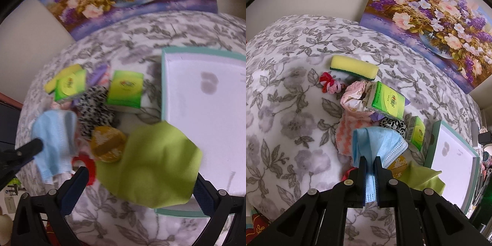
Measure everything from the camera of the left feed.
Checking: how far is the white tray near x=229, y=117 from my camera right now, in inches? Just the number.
4.2
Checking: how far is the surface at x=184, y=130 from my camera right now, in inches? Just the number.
5.2
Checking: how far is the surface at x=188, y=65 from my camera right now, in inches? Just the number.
6.0
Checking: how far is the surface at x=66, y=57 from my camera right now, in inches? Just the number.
15.2
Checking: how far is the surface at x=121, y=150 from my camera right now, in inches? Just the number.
5.9
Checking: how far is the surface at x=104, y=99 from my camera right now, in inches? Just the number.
6.7
